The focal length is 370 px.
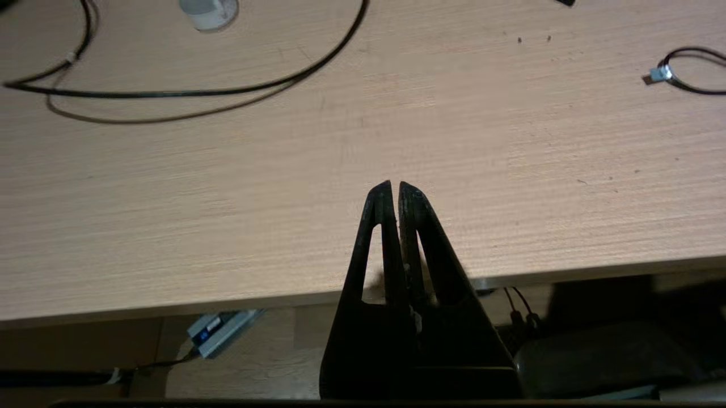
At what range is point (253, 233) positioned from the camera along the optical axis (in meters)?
0.304

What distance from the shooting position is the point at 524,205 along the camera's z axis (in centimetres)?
27.9

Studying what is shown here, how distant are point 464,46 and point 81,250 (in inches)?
15.72

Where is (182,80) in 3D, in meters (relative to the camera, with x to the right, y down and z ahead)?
(-0.194, -0.141, 0.391)

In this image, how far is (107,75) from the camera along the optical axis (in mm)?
414

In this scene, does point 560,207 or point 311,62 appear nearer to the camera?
point 560,207

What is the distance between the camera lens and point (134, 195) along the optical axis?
1.107 ft

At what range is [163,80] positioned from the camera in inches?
15.59

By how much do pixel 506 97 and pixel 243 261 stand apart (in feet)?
0.867

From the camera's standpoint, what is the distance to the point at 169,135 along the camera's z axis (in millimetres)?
361

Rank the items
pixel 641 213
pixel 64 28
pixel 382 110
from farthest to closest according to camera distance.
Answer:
pixel 64 28 → pixel 382 110 → pixel 641 213

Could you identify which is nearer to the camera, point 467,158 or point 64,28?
point 467,158

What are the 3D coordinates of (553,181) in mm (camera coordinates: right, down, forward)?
(147, -23, 283)

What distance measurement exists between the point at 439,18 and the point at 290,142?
19.9cm

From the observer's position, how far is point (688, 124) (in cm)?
28.6

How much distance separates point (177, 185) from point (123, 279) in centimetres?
9.1

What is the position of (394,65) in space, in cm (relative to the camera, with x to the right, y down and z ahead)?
(3.0, -14.0, 35.3)

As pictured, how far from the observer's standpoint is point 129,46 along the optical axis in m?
0.428

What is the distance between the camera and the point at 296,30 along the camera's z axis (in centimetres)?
39.3

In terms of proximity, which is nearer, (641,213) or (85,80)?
(641,213)

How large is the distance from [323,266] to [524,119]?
207mm

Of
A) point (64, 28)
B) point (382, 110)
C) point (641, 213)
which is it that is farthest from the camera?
point (64, 28)

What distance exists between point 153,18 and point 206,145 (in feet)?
0.732
